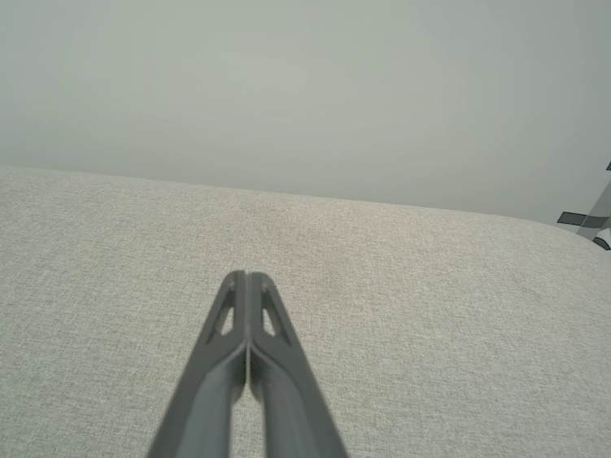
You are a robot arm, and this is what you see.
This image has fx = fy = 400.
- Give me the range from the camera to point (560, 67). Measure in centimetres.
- 55.1 centimetres
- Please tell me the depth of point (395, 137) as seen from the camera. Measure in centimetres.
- 61.7 centimetres
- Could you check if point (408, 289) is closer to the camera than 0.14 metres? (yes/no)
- no
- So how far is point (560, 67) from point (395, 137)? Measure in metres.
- 0.206 metres
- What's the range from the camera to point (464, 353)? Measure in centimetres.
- 29.6 centimetres
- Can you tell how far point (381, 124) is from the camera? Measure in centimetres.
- 60.7 centimetres
